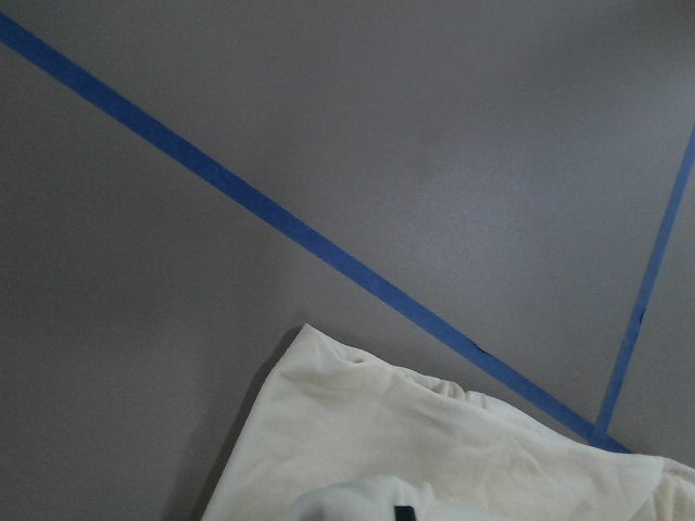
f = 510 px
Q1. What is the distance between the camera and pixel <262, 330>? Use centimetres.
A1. 22.7 centimetres

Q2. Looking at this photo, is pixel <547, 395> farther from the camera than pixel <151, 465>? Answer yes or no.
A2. yes

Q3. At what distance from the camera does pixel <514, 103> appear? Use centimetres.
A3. 29.7 centimetres

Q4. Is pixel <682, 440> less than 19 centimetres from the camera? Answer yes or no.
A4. no

